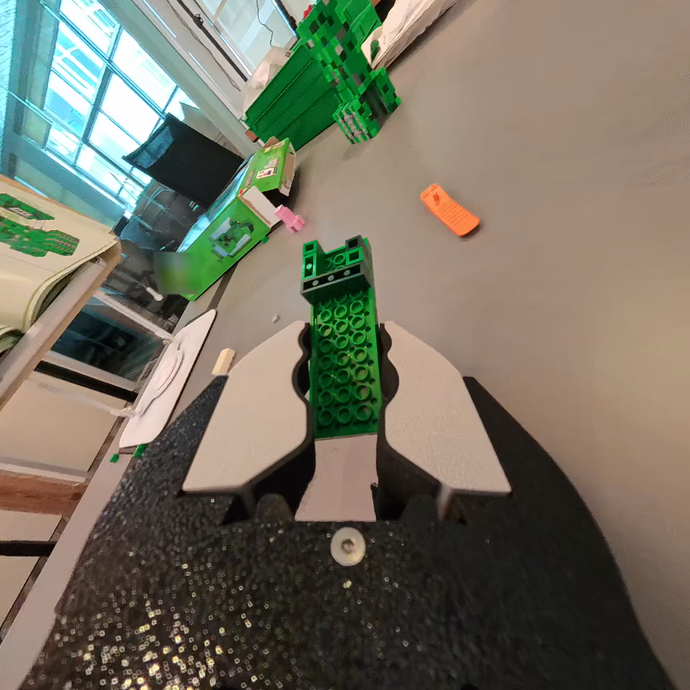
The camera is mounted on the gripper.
Which of these two is further from the camera: the spot at (543, 338), the spot at (80, 48)? Reply in plain English.
Between the spot at (543, 338) and the spot at (80, 48), the one lying at greater depth is the spot at (80, 48).

Give the depth of the spot at (145, 293) relative to the camera. Use inches. Reply in plain English.
From where the picture was taken, the spot at (145, 293) is about 114.5 in away.

Which is the more distant of the spot at (409, 263) and the spot at (230, 63)? Reply in plain English.
Depth comparison of the spot at (409, 263) and the spot at (230, 63): the farther is the spot at (230, 63).

Can you tell if the spot at (652, 381) is more than 3.2 in away from the camera? (Y/N)
Y.

How far into the scene is the spot at (646, 305), counting from the camera? Use inches. Reply in plain English.
The z-distance from the camera to the spot at (646, 305) is 4.6 in.

For the log: distance between the spot at (646, 305) and the spot at (652, 381)? Use inches. Reply in plain English.
The Euclidean distance from the spot at (646, 305) to the spot at (652, 381) measures 1.3 in.

Compute the norm of the vector from the spot at (230, 63) to the spot at (543, 338). Use inches. Reply in plain English.
The spot at (230, 63) and the spot at (543, 338) are 194.9 in apart.

